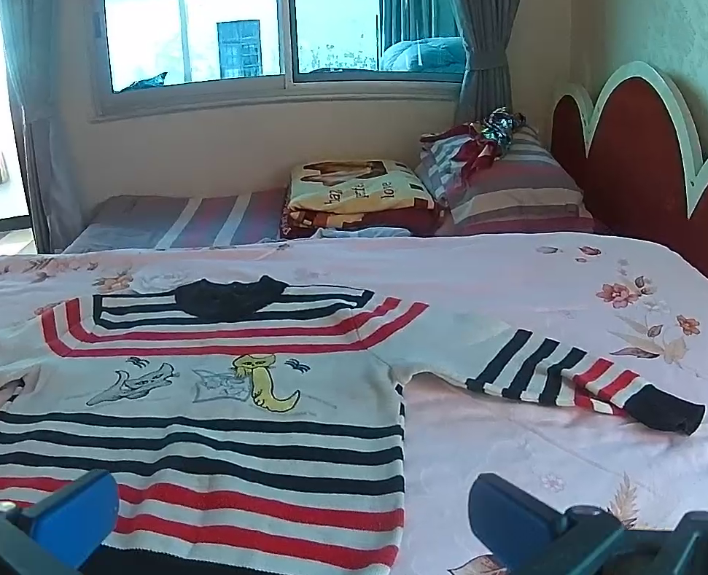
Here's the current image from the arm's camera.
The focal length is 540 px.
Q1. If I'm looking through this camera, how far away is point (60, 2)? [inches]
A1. Roughly 73.5 in.

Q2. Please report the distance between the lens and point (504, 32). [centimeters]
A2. Roughly 201.5 cm.

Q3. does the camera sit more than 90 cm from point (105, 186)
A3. Yes.

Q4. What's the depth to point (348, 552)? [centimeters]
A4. Roughly 36.8 cm.

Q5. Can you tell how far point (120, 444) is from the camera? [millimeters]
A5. Roughly 469 mm.

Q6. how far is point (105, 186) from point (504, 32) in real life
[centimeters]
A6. Roughly 182.7 cm.

